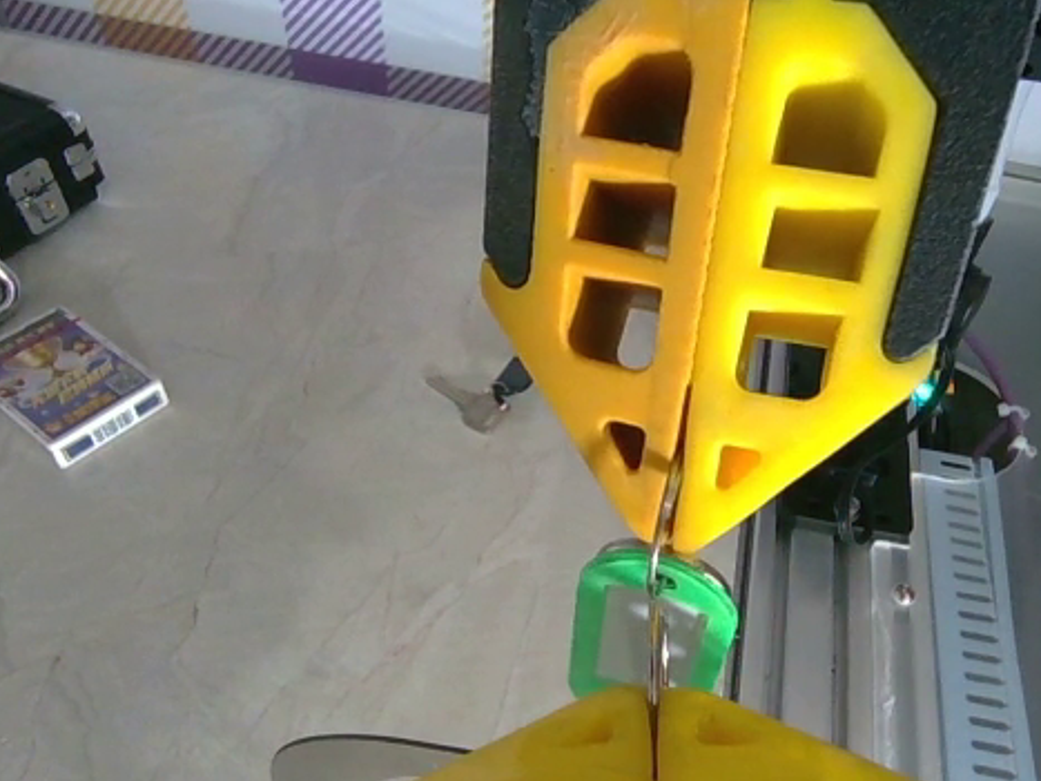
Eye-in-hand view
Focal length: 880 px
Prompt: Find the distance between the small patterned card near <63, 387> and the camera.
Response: 439 mm.

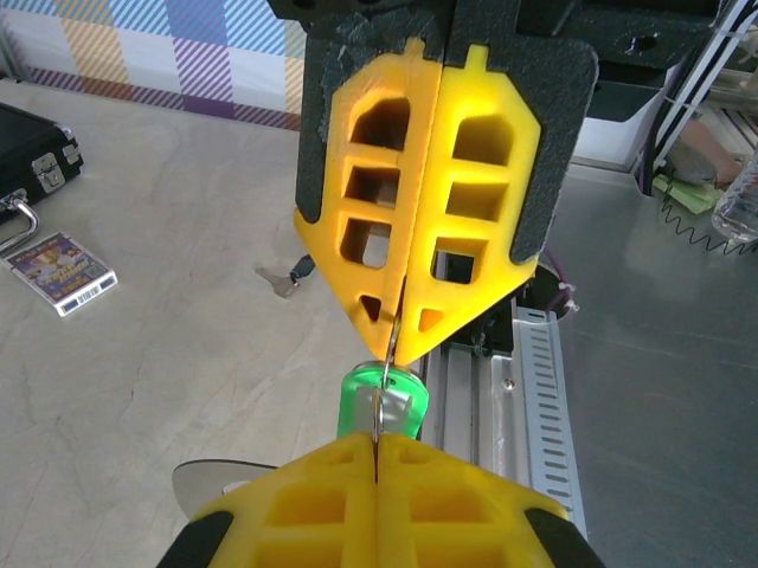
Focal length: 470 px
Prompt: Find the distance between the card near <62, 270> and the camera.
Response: 442 mm.

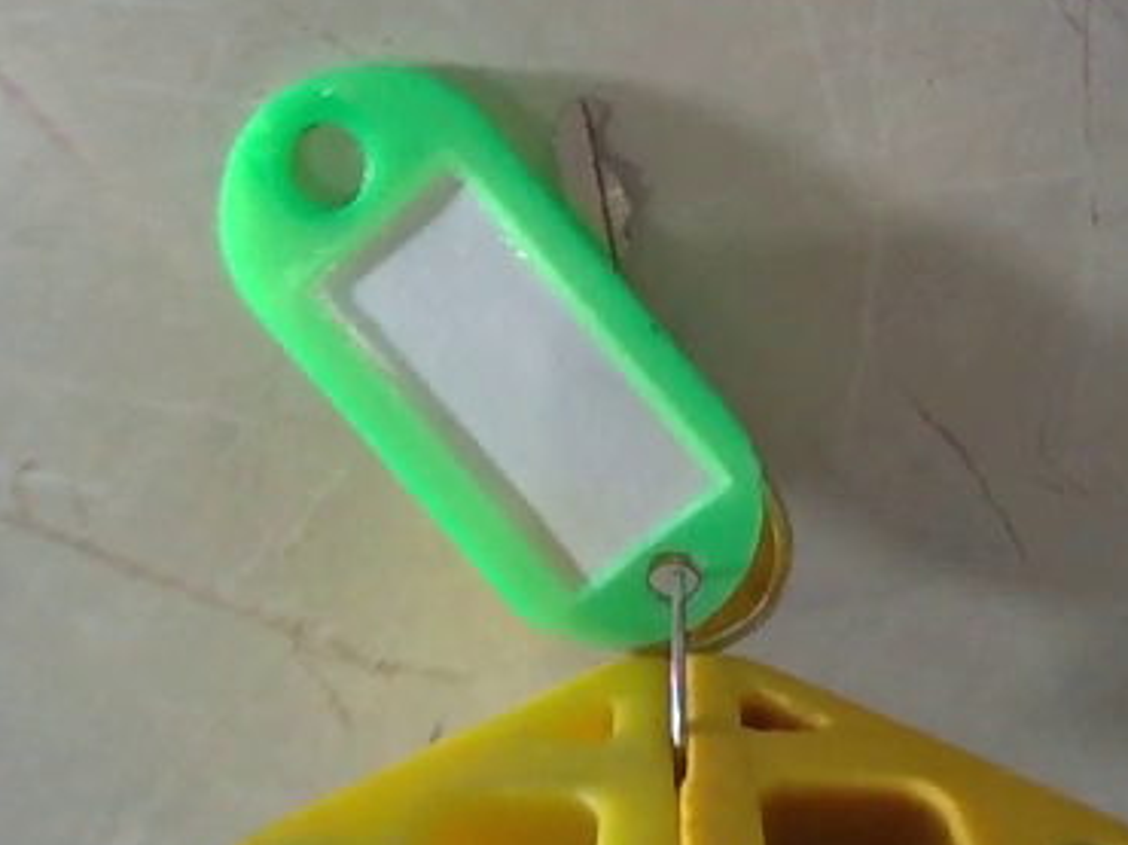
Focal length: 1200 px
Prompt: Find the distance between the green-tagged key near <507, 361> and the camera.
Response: 86 mm.

